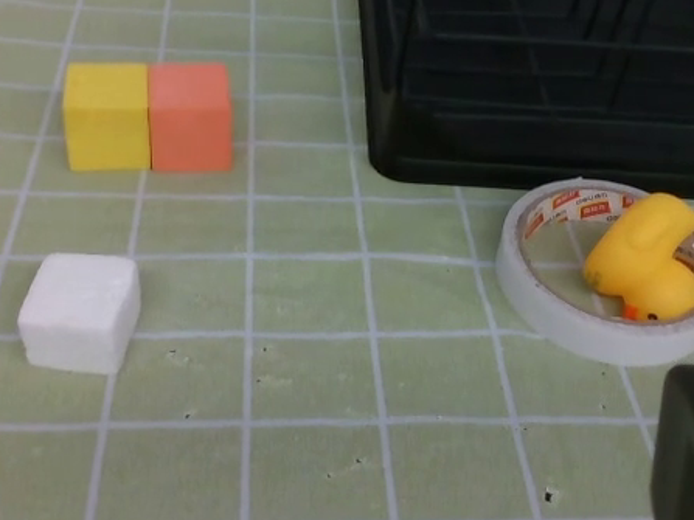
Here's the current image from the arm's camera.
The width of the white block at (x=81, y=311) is 4.4 centimeters.
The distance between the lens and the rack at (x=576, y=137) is 46.5 centimeters.
